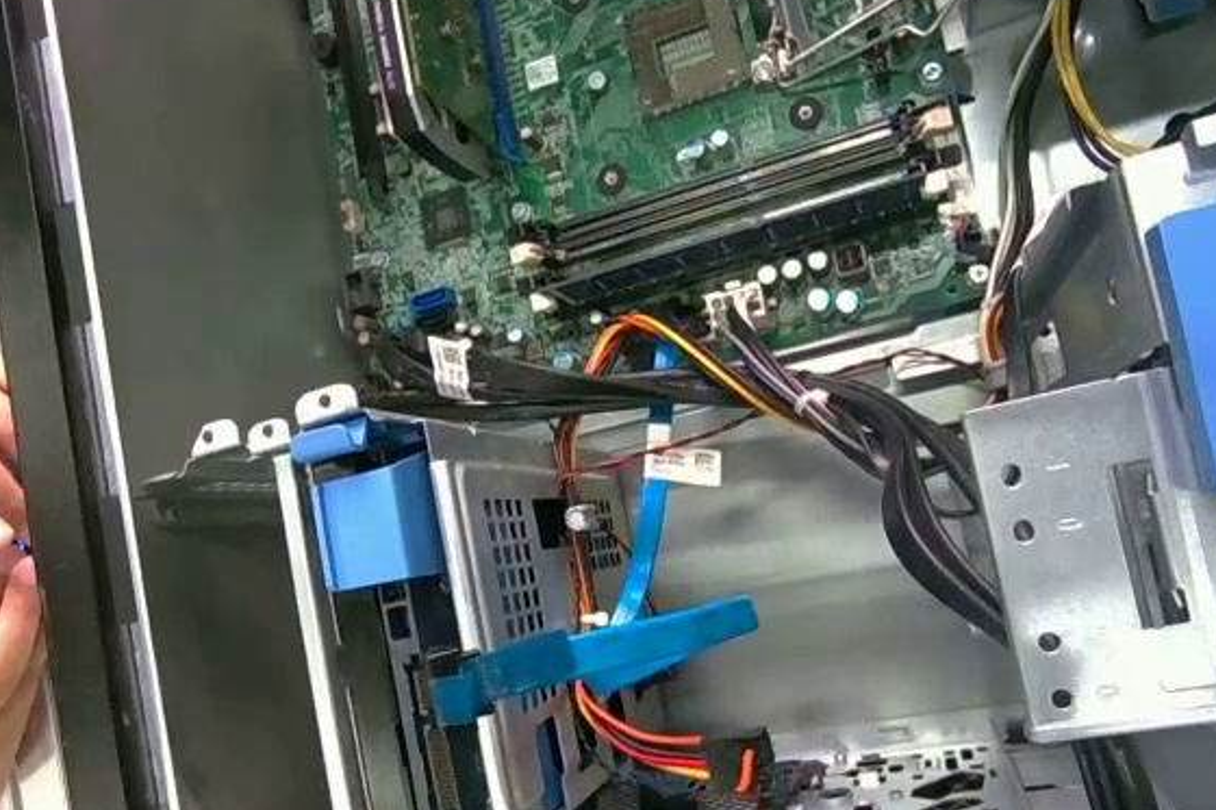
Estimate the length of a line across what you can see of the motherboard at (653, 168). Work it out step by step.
Actual size ~ 25.3 cm
Endpoints: (339, 168), (965, 168)
Apparent size = 965 - 339 = 626 px
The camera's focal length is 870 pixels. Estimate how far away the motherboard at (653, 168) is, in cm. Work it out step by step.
Depth = focal length * actual size / apparent size = 870 * 25.3 / 626 = 35.2 cm
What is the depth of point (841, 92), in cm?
30.5
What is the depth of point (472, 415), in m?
0.285
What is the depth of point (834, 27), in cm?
30.5
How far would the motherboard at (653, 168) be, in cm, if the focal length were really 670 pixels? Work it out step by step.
Depth = focal length * actual size / apparent size = 670 * 25.3 / 626 = 27.1 cm
